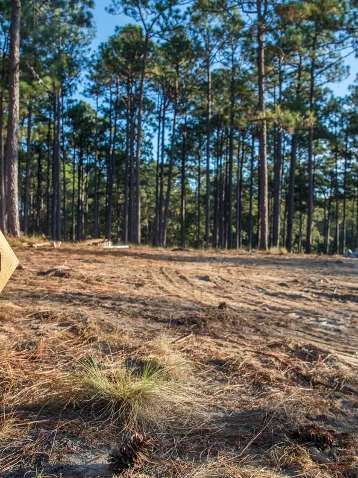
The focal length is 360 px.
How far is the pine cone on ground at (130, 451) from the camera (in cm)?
162.5
